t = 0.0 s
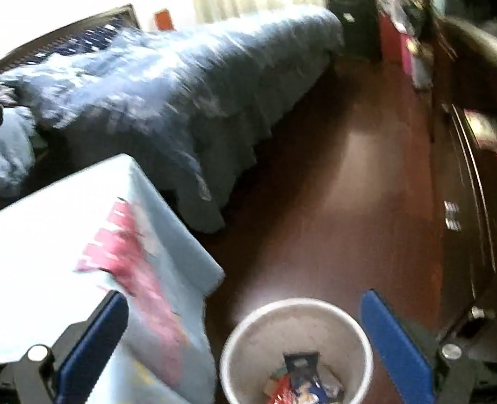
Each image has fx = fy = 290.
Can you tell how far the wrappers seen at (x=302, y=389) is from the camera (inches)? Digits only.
18.1
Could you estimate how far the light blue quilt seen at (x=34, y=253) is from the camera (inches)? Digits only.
10.7
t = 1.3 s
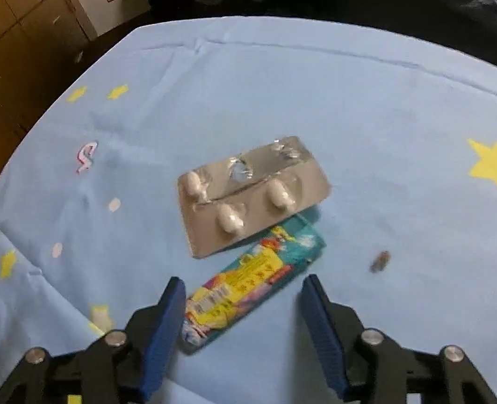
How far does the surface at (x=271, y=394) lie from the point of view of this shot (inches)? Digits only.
4.0
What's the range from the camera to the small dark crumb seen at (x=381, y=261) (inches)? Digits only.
4.8
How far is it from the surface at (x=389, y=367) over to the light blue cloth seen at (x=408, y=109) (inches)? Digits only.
6.6
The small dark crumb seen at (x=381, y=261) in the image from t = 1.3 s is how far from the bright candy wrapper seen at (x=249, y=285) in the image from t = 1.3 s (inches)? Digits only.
2.4
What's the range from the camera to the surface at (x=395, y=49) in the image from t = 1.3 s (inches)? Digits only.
8.1
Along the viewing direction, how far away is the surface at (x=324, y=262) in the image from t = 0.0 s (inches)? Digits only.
30.4
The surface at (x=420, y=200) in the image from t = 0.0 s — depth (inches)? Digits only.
34.5
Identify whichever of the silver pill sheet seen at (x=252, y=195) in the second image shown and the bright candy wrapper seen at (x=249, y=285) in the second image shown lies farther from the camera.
silver pill sheet
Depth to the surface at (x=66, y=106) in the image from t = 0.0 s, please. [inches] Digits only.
28.7
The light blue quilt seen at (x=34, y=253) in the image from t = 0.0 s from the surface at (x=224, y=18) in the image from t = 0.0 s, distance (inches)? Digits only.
133.2
